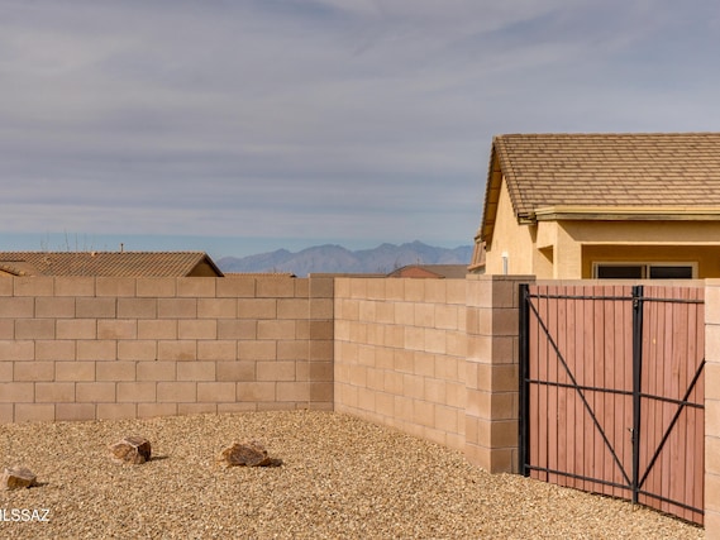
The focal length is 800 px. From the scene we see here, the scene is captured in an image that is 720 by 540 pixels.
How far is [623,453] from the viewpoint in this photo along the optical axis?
875cm

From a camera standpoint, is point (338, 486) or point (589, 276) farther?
point (589, 276)

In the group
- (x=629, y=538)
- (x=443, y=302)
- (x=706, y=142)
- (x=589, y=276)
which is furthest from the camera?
(x=706, y=142)

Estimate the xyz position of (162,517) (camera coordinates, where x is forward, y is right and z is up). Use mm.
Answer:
(7853, -1956, -2458)

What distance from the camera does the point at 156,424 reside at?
1223 cm

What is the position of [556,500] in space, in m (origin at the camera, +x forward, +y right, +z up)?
(8.76, 2.14, -2.52)

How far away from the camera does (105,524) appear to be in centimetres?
772

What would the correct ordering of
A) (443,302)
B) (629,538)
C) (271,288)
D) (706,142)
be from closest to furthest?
(629,538) → (443,302) → (271,288) → (706,142)

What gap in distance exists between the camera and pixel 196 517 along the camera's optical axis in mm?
7837

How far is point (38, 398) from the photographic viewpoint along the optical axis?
12557 millimetres

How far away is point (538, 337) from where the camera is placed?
9.49 meters

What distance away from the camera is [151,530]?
753 cm

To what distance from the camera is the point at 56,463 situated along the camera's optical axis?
33.0 ft

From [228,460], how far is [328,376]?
11.5 ft

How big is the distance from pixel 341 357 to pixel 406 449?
259 centimetres

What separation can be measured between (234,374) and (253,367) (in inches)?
12.9

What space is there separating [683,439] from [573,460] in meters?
1.49

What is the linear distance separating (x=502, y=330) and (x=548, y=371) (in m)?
0.71

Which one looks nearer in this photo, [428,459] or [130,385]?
[428,459]

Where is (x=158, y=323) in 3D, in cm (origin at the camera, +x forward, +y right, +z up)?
(1266, -321, -85)

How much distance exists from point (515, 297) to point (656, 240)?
633 centimetres

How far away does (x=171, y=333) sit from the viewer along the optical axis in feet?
41.6

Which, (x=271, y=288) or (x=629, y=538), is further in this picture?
(x=271, y=288)
